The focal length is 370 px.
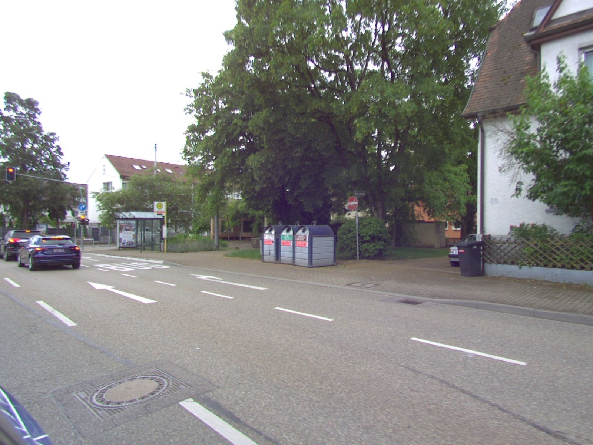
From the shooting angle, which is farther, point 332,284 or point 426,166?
point 426,166

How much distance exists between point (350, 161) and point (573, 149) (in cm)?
1242

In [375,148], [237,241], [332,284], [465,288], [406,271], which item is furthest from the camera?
[237,241]

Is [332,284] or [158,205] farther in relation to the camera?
[158,205]

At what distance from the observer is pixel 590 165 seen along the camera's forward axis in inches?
309

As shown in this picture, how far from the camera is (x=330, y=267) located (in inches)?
606

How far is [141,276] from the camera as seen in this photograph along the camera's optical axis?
1481cm

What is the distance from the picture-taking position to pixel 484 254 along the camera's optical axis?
11.1 metres

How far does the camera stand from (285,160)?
18132 mm

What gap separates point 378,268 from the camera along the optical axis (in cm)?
1530

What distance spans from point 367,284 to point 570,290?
487cm

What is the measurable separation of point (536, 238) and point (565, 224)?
1.40 metres

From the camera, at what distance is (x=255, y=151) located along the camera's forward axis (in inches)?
786

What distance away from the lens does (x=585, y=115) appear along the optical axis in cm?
756

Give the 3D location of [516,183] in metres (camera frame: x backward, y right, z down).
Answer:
(-11.36, 6.84, -1.19)

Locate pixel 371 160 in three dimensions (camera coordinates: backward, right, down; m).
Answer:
(-17.48, 3.59, -2.85)

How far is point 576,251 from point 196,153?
18.3m

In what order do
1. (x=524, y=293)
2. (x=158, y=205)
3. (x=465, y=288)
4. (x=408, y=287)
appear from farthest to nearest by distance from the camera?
(x=158, y=205), (x=408, y=287), (x=465, y=288), (x=524, y=293)

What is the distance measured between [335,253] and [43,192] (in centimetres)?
4409

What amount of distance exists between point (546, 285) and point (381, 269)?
6.28 m

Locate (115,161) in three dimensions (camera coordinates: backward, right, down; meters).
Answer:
(-58.91, -28.62, -9.34)

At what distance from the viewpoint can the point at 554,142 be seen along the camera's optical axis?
8.62 m

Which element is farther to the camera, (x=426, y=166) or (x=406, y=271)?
(x=426, y=166)
